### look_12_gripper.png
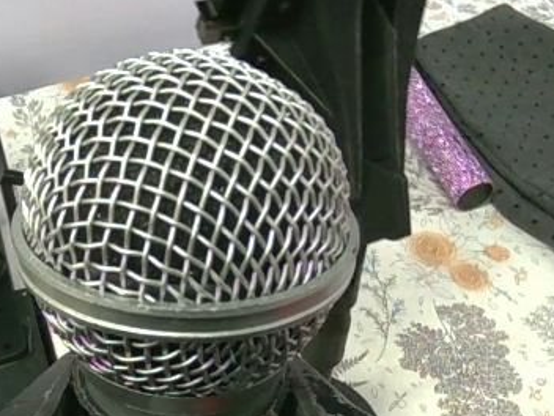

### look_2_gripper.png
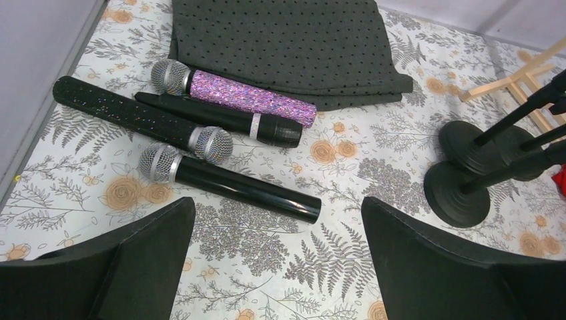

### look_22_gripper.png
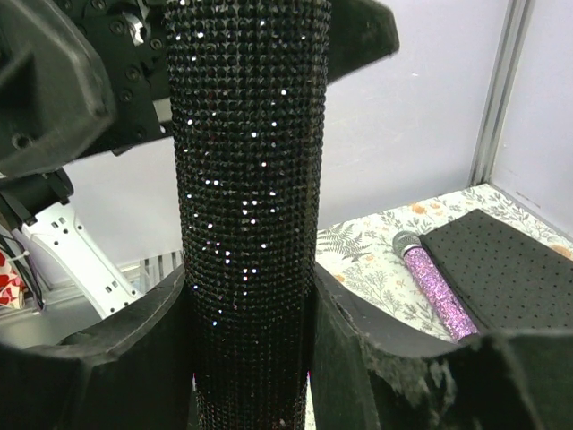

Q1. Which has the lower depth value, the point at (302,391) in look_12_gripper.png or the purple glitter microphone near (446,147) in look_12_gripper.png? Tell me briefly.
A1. The point at (302,391) in look_12_gripper.png is nearer.

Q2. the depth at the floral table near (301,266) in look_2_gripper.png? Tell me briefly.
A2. Somewhere near 36.8 centimetres.

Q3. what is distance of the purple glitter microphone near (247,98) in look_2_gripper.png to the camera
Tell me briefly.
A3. It's roughly 40.6 centimetres from the lens.

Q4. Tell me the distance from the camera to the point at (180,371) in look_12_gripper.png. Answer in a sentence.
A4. The camera is 8.9 centimetres from the point at (180,371) in look_12_gripper.png.

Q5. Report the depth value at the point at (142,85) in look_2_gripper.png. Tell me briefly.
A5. That's 42.0 centimetres.

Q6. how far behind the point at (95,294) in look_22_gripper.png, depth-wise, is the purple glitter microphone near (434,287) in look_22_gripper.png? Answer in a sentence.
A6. The purple glitter microphone near (434,287) in look_22_gripper.png sits 18.6 centimetres further back.

